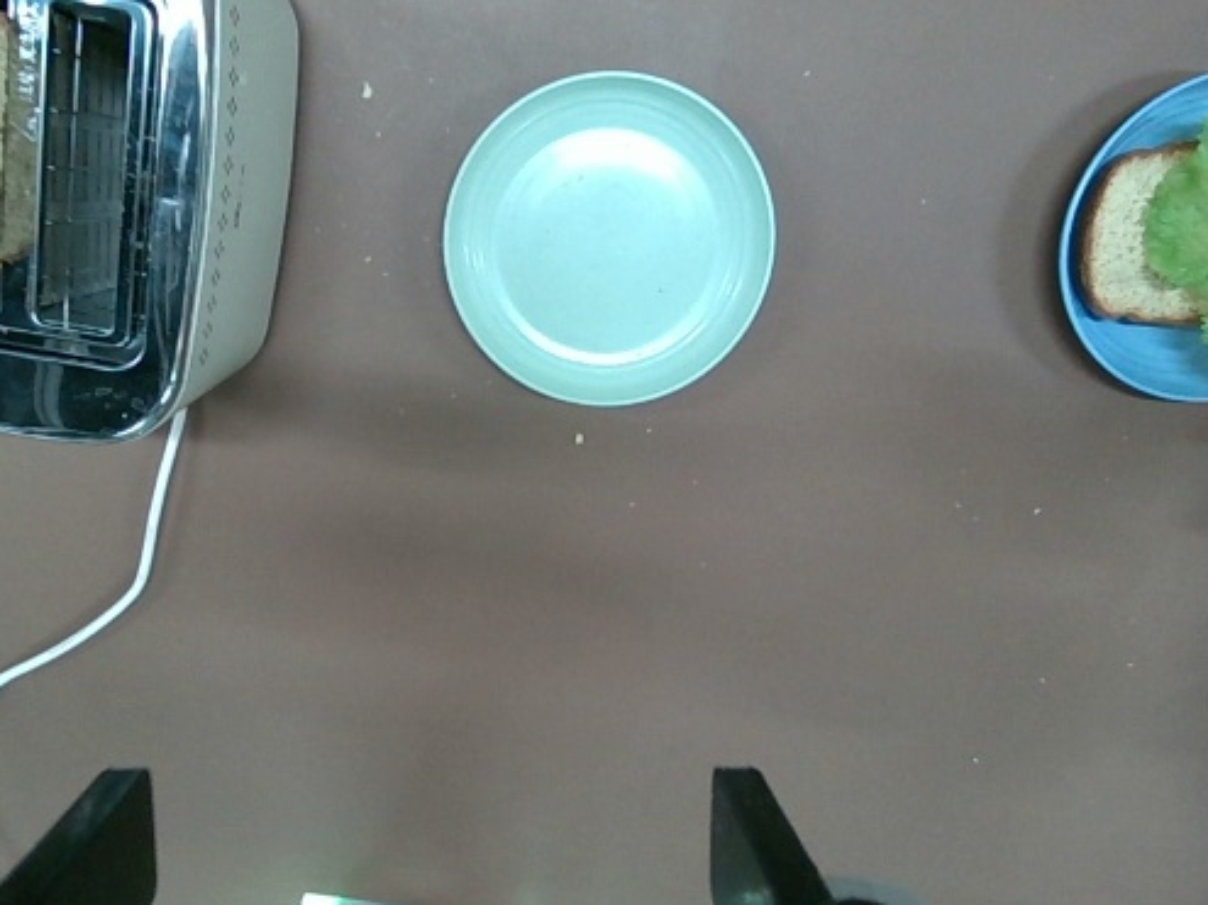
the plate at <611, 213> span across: 199 millimeters
